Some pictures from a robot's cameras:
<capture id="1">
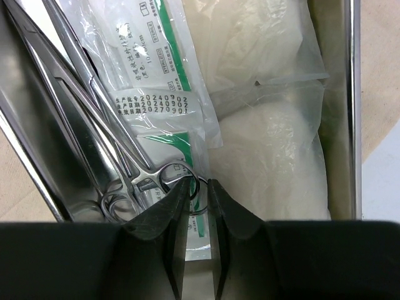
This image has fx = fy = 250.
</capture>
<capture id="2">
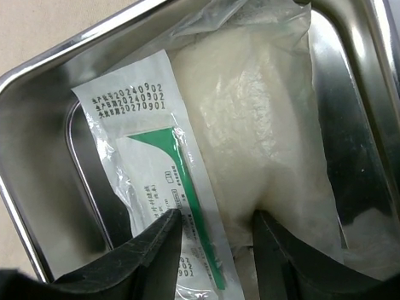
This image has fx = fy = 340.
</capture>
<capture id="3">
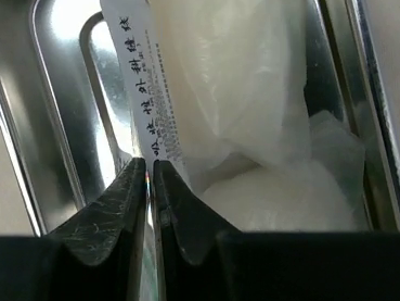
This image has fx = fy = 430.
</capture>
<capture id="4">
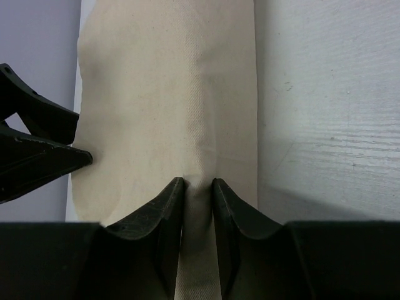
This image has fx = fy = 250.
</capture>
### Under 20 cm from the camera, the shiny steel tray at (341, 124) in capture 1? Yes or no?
Yes

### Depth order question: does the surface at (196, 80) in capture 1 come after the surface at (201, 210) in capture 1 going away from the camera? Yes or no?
No

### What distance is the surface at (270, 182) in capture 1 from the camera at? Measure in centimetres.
From the lens, the surface at (270, 182) in capture 1 is about 14.1 cm away.

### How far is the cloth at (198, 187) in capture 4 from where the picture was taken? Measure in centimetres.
The distance between the lens and the cloth at (198, 187) in capture 4 is 13.4 cm.

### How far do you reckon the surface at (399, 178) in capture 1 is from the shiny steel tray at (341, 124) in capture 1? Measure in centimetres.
The actual distance between the surface at (399, 178) in capture 1 and the shiny steel tray at (341, 124) in capture 1 is close to 12.6 cm.

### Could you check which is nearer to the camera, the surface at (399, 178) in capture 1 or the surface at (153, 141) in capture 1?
Of the surface at (399, 178) in capture 1 and the surface at (153, 141) in capture 1, the shallower in depth is the surface at (153, 141) in capture 1.

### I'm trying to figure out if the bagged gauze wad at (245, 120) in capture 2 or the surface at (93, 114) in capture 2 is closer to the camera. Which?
Between the bagged gauze wad at (245, 120) in capture 2 and the surface at (93, 114) in capture 2, the one that comes first in depth is the bagged gauze wad at (245, 120) in capture 2.

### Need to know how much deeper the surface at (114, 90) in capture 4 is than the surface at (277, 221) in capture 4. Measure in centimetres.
The surface at (114, 90) in capture 4 is farther from the camera than the surface at (277, 221) in capture 4 by 7.6 cm.

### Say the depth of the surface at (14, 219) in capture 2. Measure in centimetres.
In camera coordinates, the surface at (14, 219) in capture 2 has a depth of 14.6 cm.

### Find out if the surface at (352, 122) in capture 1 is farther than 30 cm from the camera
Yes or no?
No

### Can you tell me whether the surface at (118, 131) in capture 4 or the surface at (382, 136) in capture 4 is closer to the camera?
The surface at (118, 131) in capture 4 and the surface at (382, 136) in capture 4 differ in depth, and the closer of them is the surface at (382, 136) in capture 4.

